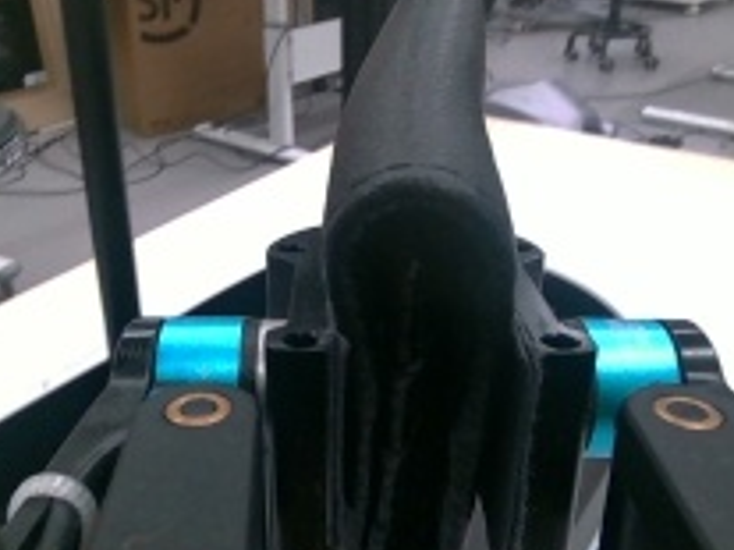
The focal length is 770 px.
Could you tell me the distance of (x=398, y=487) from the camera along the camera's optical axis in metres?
0.09

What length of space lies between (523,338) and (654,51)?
370.5cm

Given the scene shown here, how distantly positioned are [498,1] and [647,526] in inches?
176.20

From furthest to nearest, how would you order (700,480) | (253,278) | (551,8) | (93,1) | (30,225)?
(551,8) → (30,225) → (253,278) → (93,1) → (700,480)

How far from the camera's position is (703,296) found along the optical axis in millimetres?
357

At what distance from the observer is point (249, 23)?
2.55 meters

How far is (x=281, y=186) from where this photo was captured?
0.51 metres

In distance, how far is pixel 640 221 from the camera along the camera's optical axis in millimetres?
431

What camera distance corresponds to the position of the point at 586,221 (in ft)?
1.41

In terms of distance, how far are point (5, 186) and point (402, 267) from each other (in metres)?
2.30

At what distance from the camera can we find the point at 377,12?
1.29 metres

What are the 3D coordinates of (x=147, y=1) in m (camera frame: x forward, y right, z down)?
(2.313, -0.668, -0.828)

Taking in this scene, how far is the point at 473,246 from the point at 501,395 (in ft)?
0.06

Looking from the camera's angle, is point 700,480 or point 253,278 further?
point 253,278

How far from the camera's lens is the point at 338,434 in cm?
8.4

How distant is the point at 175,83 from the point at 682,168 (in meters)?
2.20

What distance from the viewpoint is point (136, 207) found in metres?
1.99

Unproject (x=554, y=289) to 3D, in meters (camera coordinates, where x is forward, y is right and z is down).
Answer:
(0.309, 0.074, 0.006)

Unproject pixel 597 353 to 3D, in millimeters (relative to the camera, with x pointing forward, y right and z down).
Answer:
(88, 26, 9)

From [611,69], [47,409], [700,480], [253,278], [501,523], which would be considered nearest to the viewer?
[700,480]

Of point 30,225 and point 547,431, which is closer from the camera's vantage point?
point 547,431

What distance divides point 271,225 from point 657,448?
386mm

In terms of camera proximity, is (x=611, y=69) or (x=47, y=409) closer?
(x=47, y=409)
